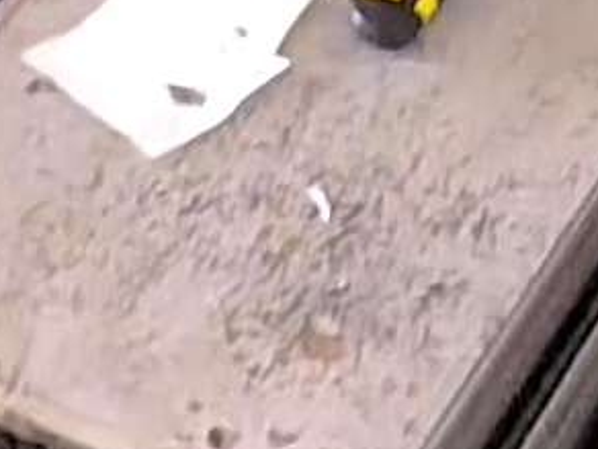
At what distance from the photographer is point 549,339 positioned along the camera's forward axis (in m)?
0.491

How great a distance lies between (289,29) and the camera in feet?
2.009

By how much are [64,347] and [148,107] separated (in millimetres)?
117

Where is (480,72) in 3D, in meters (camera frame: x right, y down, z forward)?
(0.081, -0.068, 0.589)

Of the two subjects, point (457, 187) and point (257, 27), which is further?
point (257, 27)

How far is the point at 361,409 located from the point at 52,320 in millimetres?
132

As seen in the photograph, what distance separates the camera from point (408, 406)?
0.501m

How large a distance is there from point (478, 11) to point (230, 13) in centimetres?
11.4

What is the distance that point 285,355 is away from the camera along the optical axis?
0.521 m

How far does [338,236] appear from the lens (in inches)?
21.54

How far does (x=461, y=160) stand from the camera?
0.565 metres

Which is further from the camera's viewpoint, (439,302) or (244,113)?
(244,113)

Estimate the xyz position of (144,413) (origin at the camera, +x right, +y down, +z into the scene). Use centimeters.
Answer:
(-5.8, 7.1, 50.9)

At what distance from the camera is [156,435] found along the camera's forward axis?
50.2cm

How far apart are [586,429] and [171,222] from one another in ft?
0.646

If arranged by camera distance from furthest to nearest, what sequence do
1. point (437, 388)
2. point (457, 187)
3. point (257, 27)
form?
point (257, 27) > point (457, 187) > point (437, 388)

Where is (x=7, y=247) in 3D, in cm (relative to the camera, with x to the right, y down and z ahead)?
(-12.0, 0.9, 56.5)

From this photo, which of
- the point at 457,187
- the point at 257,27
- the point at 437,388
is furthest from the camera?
the point at 257,27

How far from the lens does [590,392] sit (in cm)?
47.6

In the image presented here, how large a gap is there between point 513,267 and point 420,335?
4.8cm

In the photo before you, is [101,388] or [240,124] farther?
[240,124]

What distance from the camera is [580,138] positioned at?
1.850 feet

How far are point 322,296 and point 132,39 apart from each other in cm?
16.2
